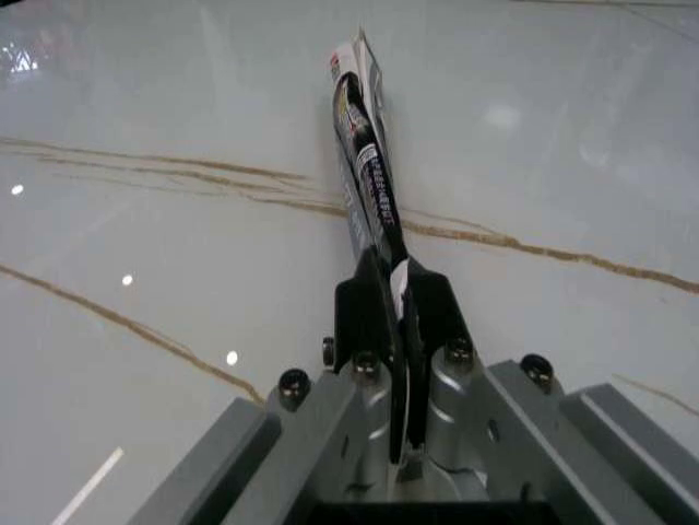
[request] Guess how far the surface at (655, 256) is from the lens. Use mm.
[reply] 136 mm.
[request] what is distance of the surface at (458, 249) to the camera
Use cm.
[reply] 14.5 cm.
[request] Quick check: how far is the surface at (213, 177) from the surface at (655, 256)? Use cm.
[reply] 20.1 cm.
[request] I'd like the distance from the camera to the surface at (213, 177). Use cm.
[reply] 18.8 cm.
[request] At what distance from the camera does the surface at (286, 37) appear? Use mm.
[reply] 305 mm.
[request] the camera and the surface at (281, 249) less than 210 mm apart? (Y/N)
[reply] Y.
